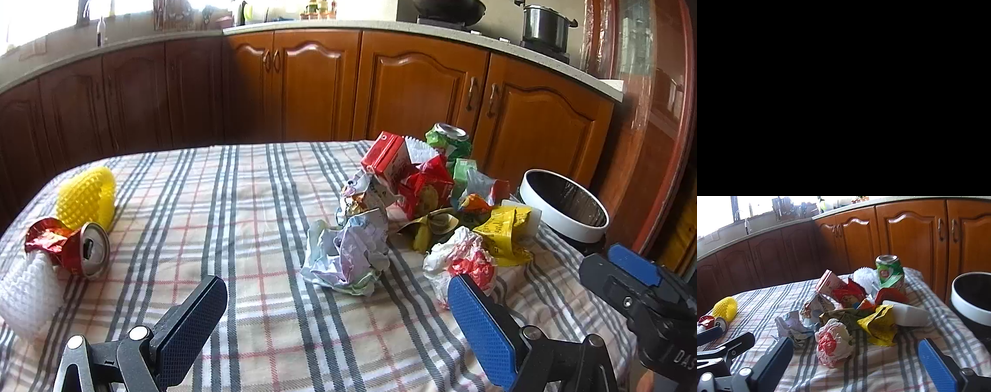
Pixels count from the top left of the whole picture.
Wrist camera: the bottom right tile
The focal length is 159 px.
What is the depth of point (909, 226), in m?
0.767
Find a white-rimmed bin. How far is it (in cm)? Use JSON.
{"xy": [986, 299], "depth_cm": 33.8}
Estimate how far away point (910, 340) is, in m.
0.220
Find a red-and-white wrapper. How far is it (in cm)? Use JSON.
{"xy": [833, 343], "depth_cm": 19.8}
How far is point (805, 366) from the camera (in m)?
0.217
